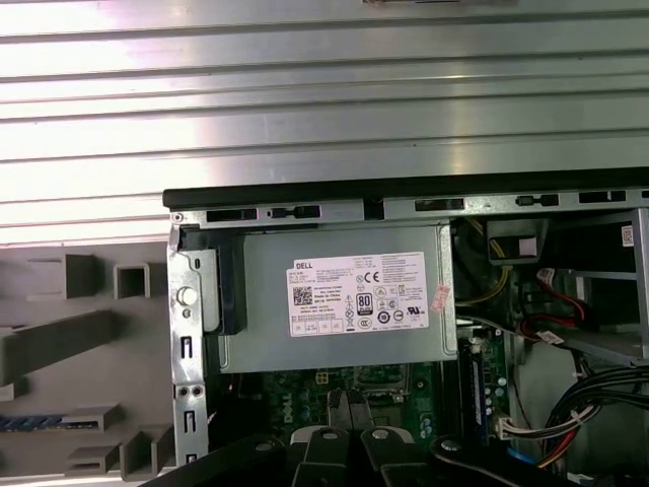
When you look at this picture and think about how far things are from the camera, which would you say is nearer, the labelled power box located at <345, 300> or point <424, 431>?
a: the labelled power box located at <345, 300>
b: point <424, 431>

a

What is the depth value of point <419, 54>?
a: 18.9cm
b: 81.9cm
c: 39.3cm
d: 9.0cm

c

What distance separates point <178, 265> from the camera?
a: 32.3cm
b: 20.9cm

b

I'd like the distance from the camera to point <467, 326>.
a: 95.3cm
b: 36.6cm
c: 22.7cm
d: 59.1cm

b

